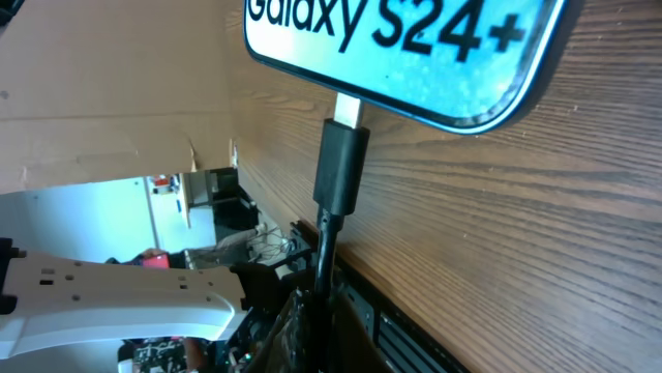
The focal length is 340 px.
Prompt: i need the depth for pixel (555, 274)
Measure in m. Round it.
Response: 0.22 m

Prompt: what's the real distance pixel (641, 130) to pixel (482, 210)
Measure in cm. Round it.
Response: 11 cm

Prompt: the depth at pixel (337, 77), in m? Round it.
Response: 0.06 m

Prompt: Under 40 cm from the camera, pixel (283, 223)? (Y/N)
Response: N

